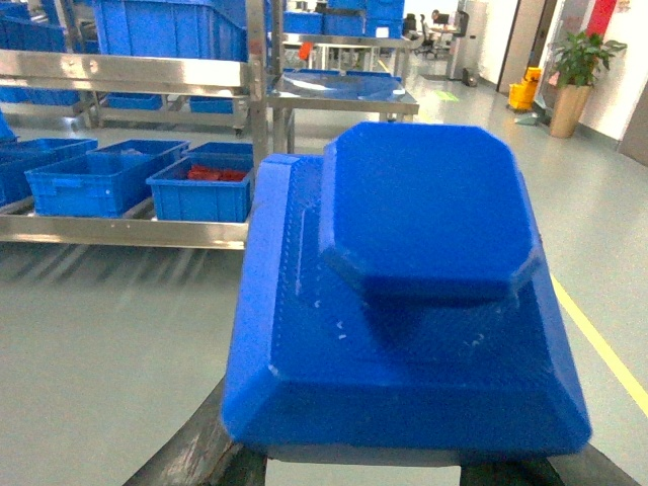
For the point at <547, 338> and the point at <200, 186>, which is farther from the camera? the point at <200, 186>
what is distance of the point at <184, 192> to the camera
Give it in inches. 58.6 inches
So how far is the point at <490, 325> from the point at <547, 338>? Give it in inches. 0.4 inches
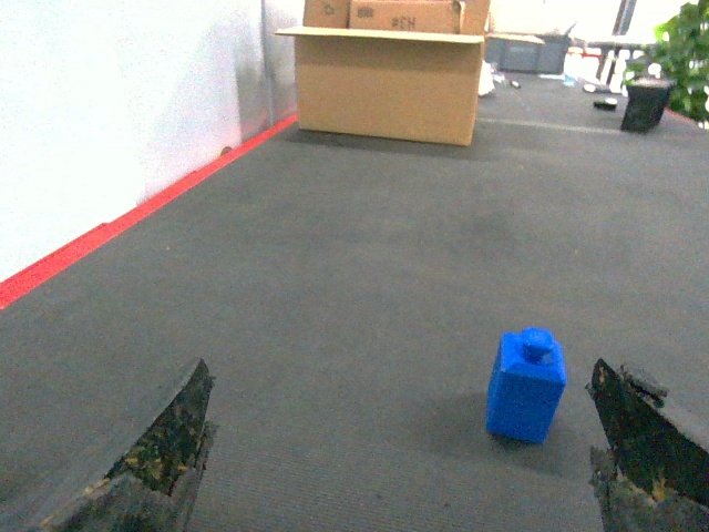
For the point at <84, 331> and the point at <212, 19>, which is farther from the camera? the point at <212, 19>
what is distance of the point at <458, 105> to the camera
Give it in inches. 42.2 inches
So how far is the point at <143, 17> from the point at <127, 467>? Give it in inches. 33.5 inches
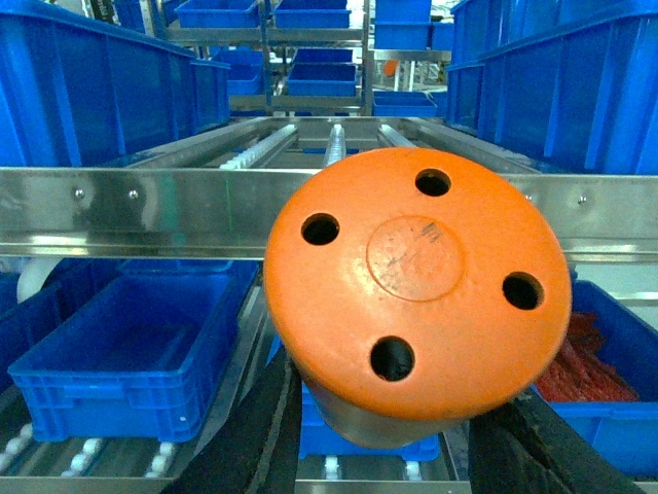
For the point at <101, 292> and the point at <316, 237>, which is farther from the camera? the point at <101, 292>
what is distance of the point at <160, 406> to the camera
Give it in inches. 28.9 inches
So how far is the point at <160, 406> from the point at <474, 103>? Give it in inches. 37.6 inches
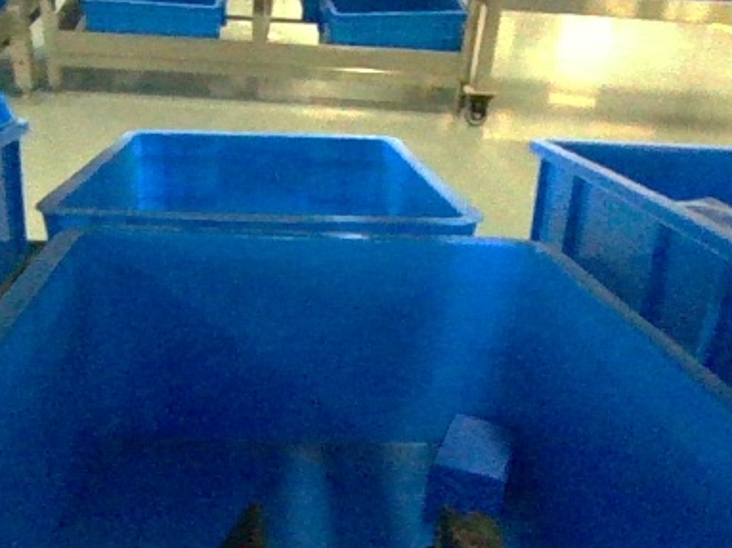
For the point at <528, 529> and the point at <591, 222>, which is farther from the camera? the point at <591, 222>
what is distance of the point at <129, 331> to the camera
Give it in inches. 19.9 inches
So how far is the point at <673, 233> from the point at <591, 222>? Give it in inches. 6.5 inches
